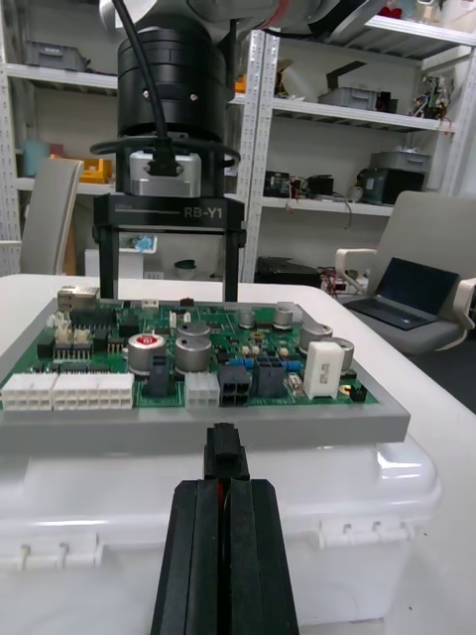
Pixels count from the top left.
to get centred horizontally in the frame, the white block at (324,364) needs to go left.
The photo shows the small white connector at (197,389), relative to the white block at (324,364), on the left.
